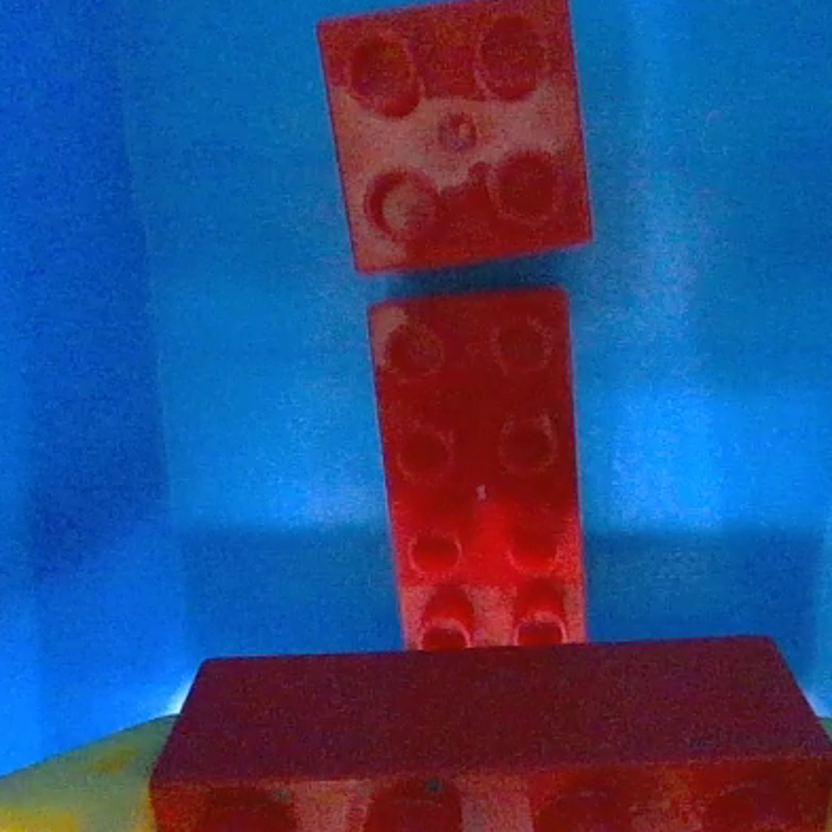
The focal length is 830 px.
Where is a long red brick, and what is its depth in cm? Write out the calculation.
Location: (479, 462)
Edges: (386, 477), (576, 464)
Apparent size = sqrt((576 - 386)^2 + (477 - 464)^2) = 190 px
Actual size: about 3.0 cm
Distance from the camera = focal length * actual size / apparent size = 830 * 3.0 / 190 = 13.1 cm
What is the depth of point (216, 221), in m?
0.145
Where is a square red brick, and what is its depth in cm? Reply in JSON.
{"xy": [454, 132], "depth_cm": 10.8}
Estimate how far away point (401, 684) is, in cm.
8.7
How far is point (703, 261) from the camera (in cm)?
14.5
